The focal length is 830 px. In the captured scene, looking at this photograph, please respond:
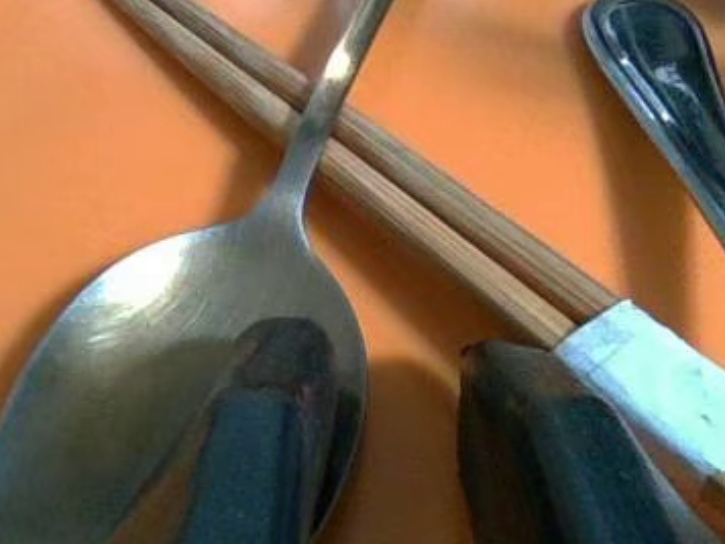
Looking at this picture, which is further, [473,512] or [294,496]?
[473,512]

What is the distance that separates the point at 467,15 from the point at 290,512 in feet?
0.352

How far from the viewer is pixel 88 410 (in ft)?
0.336

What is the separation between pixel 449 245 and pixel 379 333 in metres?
0.015

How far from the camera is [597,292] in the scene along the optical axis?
4.11 inches

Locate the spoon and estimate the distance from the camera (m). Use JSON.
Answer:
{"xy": [170, 414], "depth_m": 0.103}

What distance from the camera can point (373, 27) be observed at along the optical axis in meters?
0.134

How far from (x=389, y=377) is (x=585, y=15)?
0.074m

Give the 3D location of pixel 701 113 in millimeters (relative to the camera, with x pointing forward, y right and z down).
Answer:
(126, 50, -24)

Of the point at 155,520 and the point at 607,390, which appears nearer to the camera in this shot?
the point at 155,520

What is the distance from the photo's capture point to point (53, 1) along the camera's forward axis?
142mm

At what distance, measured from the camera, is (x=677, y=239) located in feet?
0.404

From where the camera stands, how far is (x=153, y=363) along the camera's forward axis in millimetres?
107

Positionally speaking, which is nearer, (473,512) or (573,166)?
(473,512)

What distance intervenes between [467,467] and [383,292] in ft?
0.093

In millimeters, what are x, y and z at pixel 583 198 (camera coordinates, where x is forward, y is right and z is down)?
(127, 33, -11)

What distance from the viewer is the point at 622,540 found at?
0.062m

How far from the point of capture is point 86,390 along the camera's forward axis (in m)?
0.104
